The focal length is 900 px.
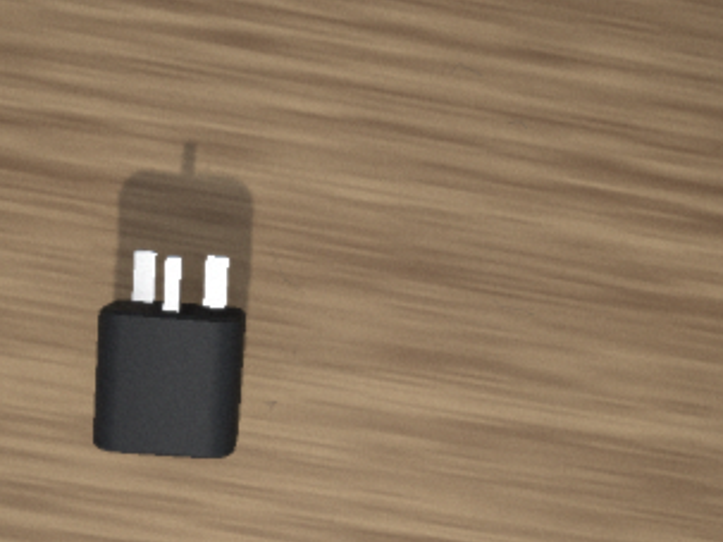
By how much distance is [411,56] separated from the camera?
28.6 cm

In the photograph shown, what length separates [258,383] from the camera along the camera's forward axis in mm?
289

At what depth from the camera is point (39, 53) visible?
0.277m

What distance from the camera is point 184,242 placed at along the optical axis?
0.932 ft

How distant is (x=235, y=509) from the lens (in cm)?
29.1

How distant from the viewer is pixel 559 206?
29.3cm
